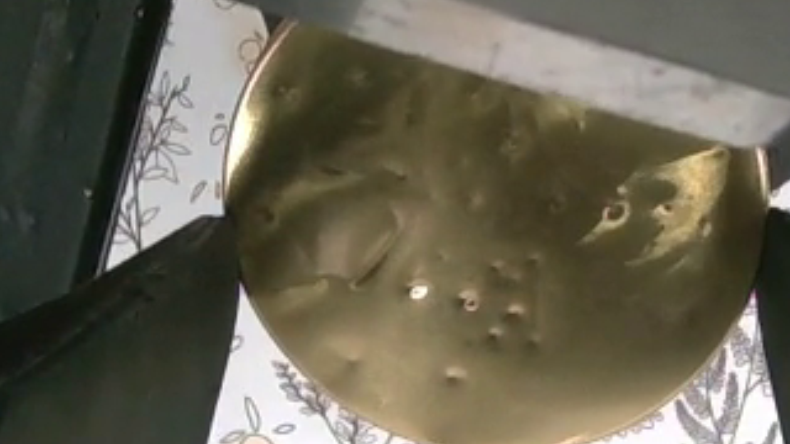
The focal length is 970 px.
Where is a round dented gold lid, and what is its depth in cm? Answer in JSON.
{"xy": [502, 267], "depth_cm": 15.0}
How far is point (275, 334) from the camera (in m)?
0.150
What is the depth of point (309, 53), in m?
0.145
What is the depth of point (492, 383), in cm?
15.2
